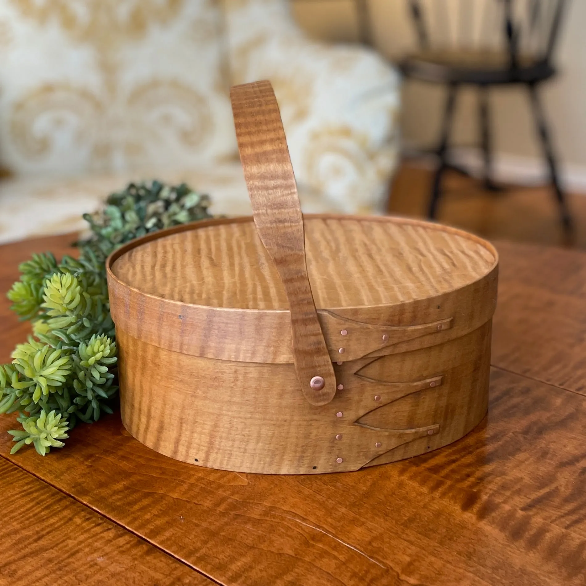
the chair leg at pixel (550, 160) len: 41 centimetres
the chair seat max extent: 37 centimetres
the chair leg at pixel (550, 160) / the curved wooden handle at pixel (281, 228) distance: 222 centimetres
gripper opening for the green succulent plant at pixel (41, 367): 5 centimetres
the curved wooden handle measured width: 3 centimetres
range to the curved wooden handle: 77 centimetres
